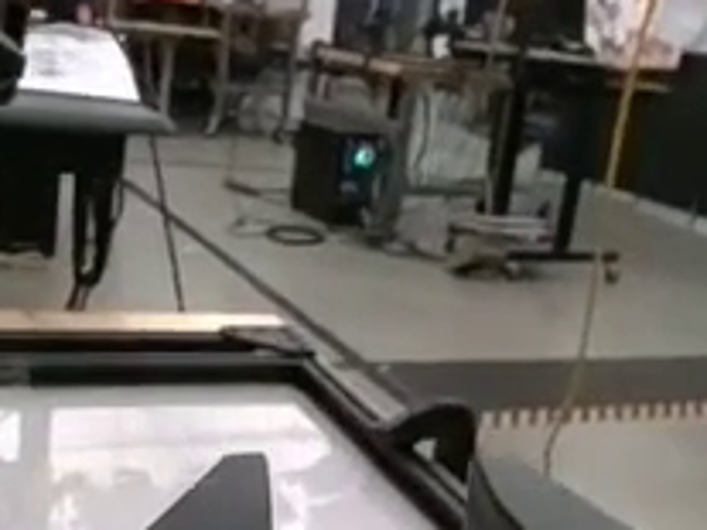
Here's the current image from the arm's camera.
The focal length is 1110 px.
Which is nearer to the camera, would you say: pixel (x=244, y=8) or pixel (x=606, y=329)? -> Pixel (x=606, y=329)
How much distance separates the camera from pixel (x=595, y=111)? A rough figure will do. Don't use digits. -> Four hundred forty-eight centimetres
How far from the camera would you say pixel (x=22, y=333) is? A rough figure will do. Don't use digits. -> Seventy-eight centimetres
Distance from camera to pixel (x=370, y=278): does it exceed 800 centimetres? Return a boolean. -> False
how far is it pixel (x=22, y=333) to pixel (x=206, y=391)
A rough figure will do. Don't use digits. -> Fourteen centimetres
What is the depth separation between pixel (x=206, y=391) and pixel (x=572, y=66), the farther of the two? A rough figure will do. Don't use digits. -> Three hundred sixty-four centimetres
